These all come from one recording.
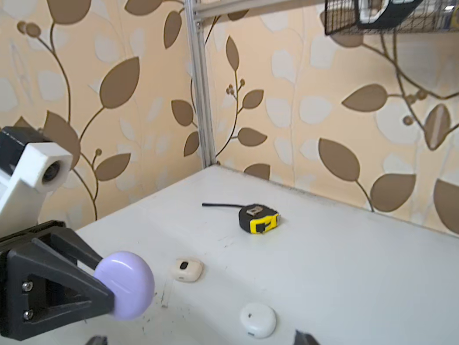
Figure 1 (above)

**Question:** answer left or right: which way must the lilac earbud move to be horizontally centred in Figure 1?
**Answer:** right

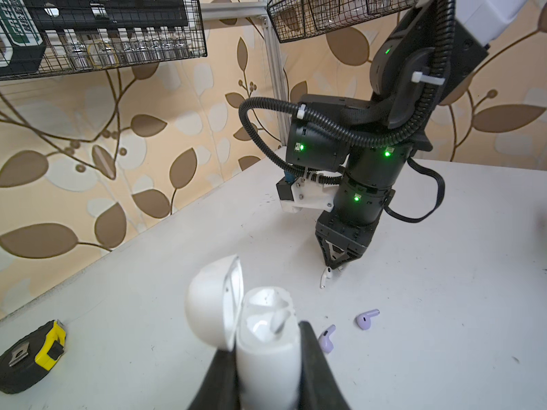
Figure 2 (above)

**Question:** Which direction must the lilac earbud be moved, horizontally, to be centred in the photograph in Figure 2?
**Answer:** left

